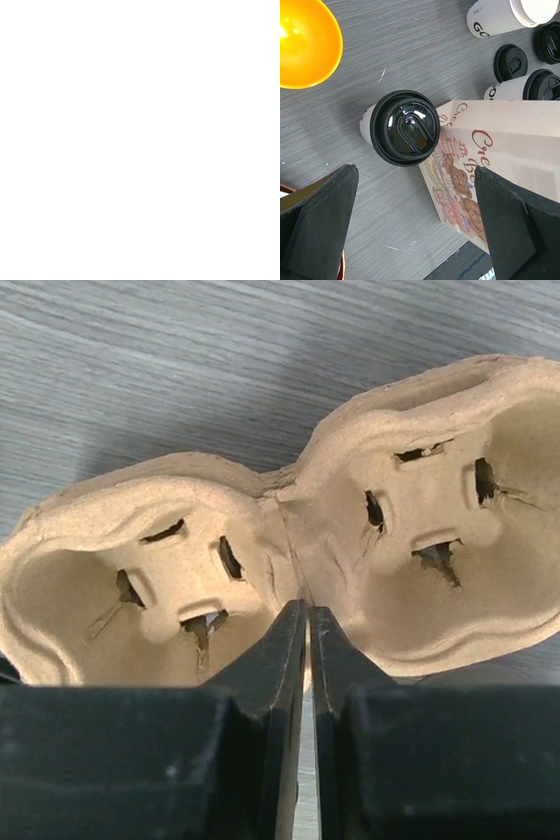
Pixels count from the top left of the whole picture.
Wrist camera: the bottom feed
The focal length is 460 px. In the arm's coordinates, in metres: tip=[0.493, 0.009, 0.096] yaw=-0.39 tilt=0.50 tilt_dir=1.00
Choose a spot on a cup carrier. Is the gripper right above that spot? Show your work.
Cup carrier: pixel (487, 536)
Spot straight below the gripper: (305, 614)
Gap right in the picture ≈ 0.077 m
Gap up in the picture ≈ 0.012 m
Picture right, in the arm's axes = (cos(yaw), sin(yaw)) = (cos(-0.39), sin(-0.39)) = (0.925, -0.380)
Picture up, in the arm's axes = (-sin(yaw), cos(yaw)) = (0.380, 0.925)
Move = gap right * picture right + gap up * picture up = 0.077 * (0.925, -0.380) + 0.012 * (0.380, 0.925) = (0.076, -0.018) m
New position = tip + move = (0.493, 0.009) + (0.076, -0.018) = (0.569, -0.009) m
Length of the move = sqrt(0.076^2 + (-0.018)^2) = 0.078 m
Lined up (within 0.02 m)? 0.078 >= 0.02, so no
